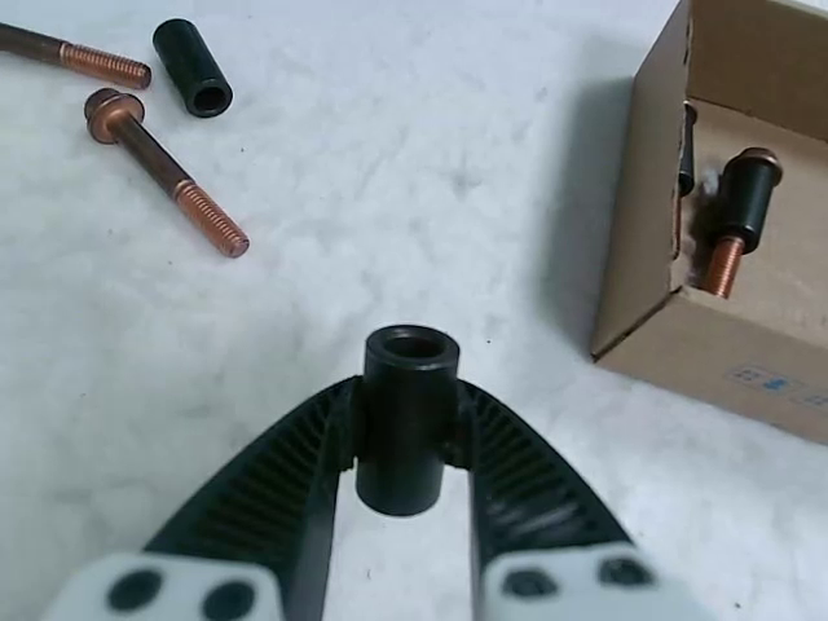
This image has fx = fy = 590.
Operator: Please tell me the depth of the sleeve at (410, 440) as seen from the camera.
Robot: ~4.8 in.
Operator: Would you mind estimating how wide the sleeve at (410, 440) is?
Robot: ~1.0 in.
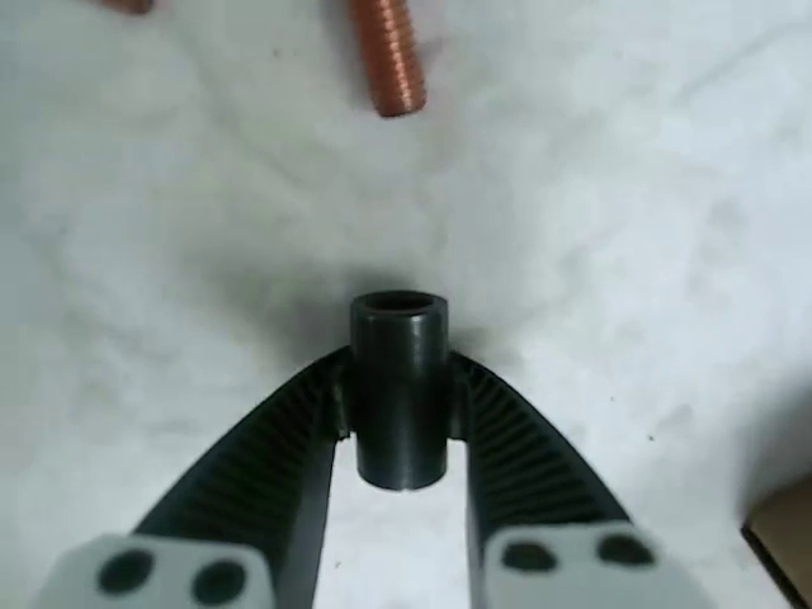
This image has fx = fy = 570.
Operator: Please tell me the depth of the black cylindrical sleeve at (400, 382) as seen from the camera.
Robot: ~4.1 in.
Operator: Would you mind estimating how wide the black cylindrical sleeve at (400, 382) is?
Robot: ~0.7 in.
